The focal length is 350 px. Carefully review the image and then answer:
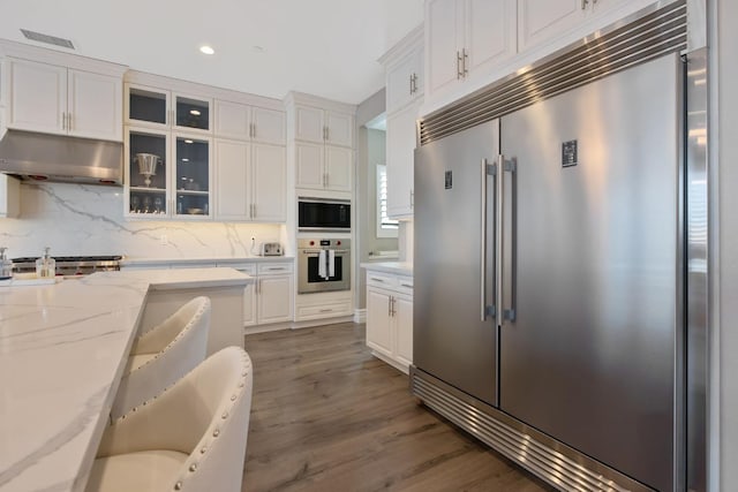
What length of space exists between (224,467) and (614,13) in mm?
1941

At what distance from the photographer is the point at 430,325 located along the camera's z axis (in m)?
2.25

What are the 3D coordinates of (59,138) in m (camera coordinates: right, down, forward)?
(-2.96, -1.03, 3.34)

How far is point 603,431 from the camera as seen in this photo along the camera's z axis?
1.37 m

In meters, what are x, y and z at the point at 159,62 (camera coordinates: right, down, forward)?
(-2.10, -1.84, 3.50)

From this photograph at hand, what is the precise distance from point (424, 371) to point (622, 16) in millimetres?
2069

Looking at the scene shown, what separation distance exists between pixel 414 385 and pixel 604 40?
2141 millimetres

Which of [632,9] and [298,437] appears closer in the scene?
[632,9]

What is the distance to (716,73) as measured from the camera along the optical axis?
45.2 inches

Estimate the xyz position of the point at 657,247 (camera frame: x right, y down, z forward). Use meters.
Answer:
(1.00, 0.00, 1.22)

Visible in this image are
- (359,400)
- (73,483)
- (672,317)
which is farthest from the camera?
(359,400)

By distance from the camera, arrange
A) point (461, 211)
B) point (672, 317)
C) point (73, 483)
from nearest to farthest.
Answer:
point (73, 483)
point (672, 317)
point (461, 211)

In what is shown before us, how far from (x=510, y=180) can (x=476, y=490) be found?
4.80ft

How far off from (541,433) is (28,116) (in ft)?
15.6

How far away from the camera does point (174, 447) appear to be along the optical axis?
88 centimetres

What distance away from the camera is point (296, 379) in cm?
282

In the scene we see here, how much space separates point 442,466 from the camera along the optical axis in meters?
1.76

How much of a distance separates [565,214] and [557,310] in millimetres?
419

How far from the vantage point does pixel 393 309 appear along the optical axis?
2947 millimetres

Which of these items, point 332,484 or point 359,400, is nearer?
point 332,484

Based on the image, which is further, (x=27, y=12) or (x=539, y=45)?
(x=27, y=12)

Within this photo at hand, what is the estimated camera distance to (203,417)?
84 cm

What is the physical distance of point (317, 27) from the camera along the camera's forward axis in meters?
2.88
